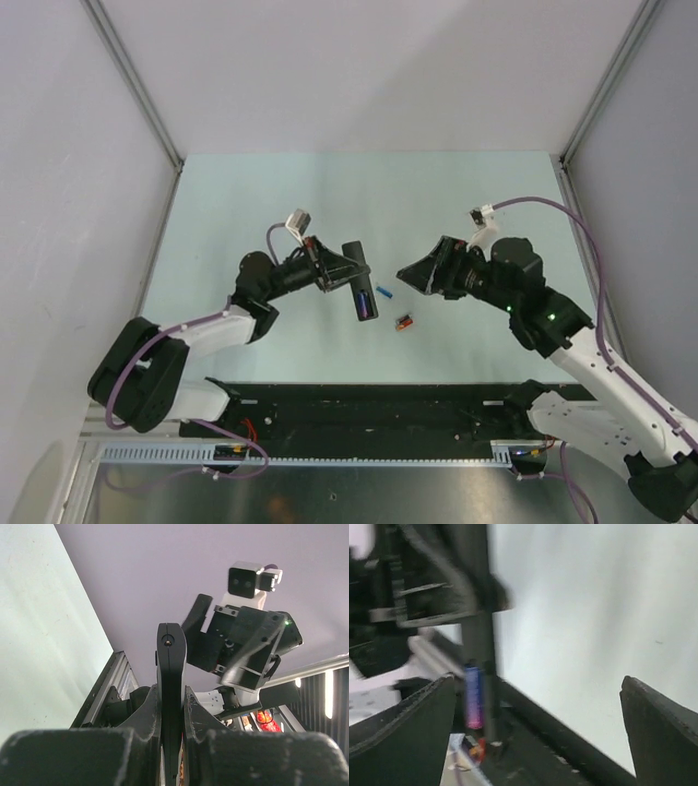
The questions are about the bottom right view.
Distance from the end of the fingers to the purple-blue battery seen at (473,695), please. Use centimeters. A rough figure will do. 9 cm
